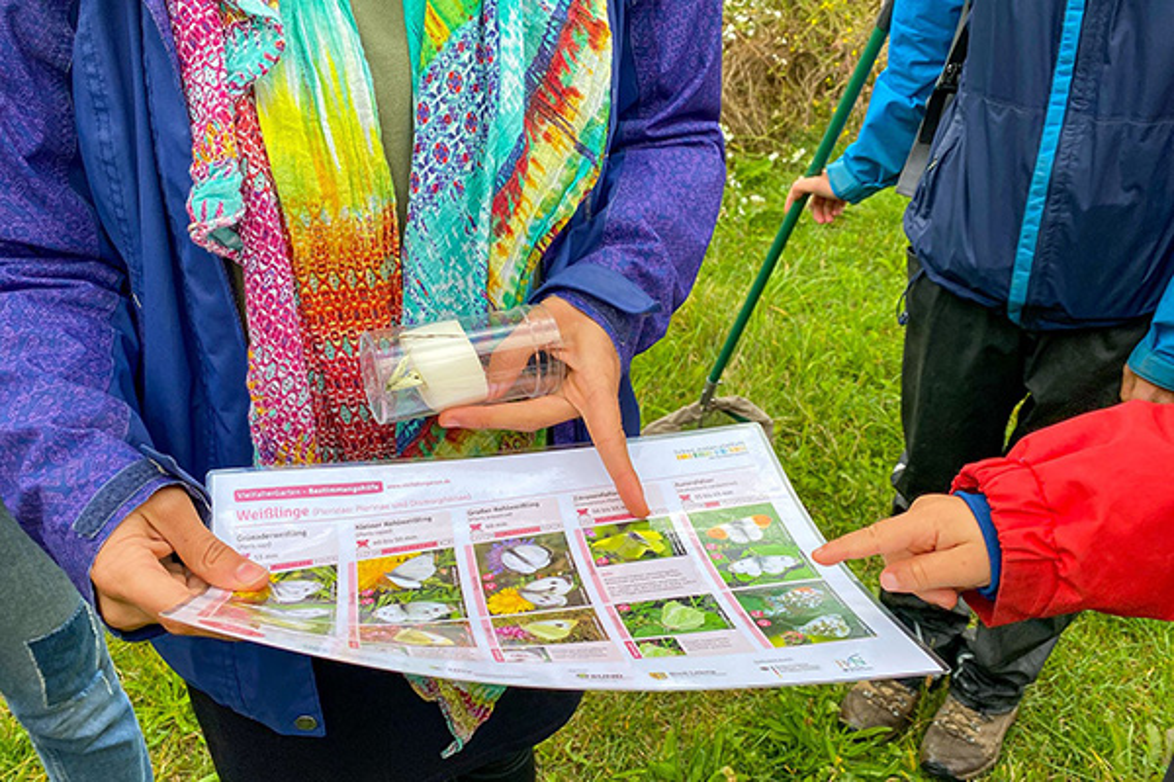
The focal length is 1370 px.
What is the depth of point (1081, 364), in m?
1.089
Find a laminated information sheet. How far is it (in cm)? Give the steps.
Pixel: (550, 571)
Endpoints: (216, 530), (938, 665)
Size in pixels = sqrt((938 - 216)**2 + (665 - 530)**2) = 735 px
Physical size ~ 39.4 cm
Distance = focal length * physical size / size in pixels = 1370 * 39.4 / 735 = 73.4 cm
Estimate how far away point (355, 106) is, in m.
0.713
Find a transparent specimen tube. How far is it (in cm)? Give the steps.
Pixel: (460, 362)
Endpoints: (362, 378), (562, 345)
Size in pixels = sqrt((562 - 362)**2 + (378 - 345)**2) = 203 px
Physical size ~ 11.2 cm
Distance = focal length * physical size / size in pixels = 1370 * 11.2 / 203 = 75.6 cm
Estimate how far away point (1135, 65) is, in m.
0.983
